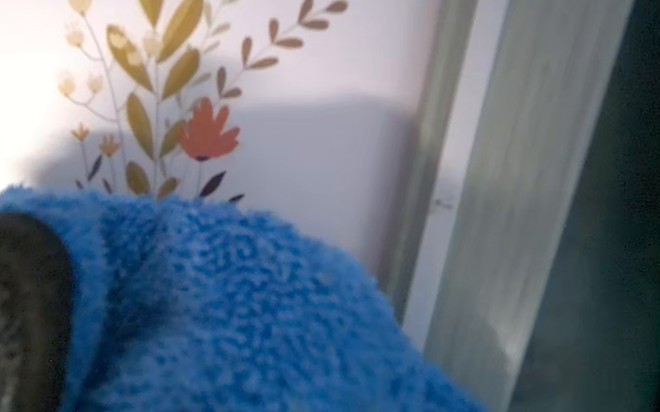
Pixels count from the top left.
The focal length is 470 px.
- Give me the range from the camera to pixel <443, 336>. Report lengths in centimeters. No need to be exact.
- approximately 12cm
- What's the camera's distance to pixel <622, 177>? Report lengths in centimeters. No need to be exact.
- approximately 12cm
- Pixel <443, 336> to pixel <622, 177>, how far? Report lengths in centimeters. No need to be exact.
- approximately 5cm
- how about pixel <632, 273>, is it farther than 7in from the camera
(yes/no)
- no
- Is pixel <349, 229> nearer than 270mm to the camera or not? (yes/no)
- yes
